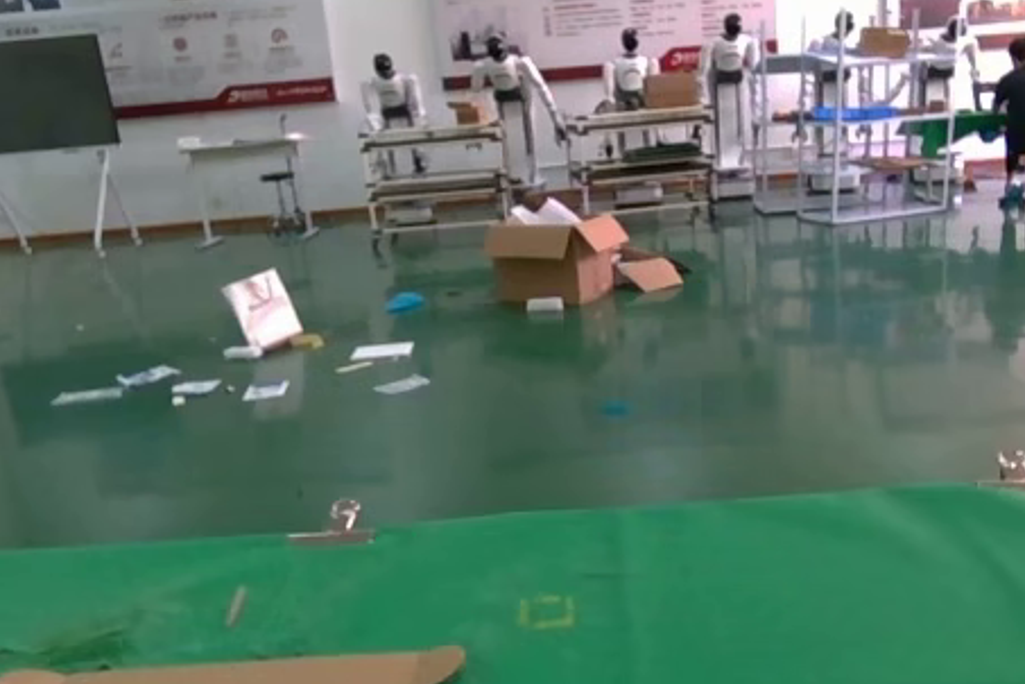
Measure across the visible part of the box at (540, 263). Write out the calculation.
Real size ≈ 61.4 cm
Opposite edges: (493, 267), (613, 258)
Apparent size = √((613 − 493)² + (267 − 258)²) = 120 px
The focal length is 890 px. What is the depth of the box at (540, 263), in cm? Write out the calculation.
Distance = focal length × real size ÷ apparent size = 890 × 61.4 ÷ 120 = 455.4 cm
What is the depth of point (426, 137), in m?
6.645
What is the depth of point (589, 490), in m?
2.750
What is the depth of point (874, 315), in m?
4.288
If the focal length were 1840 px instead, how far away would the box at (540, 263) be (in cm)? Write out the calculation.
Distance = focal length × real size ÷ apparent size = 1840 × 61.4 ÷ 120 = 941.5 cm
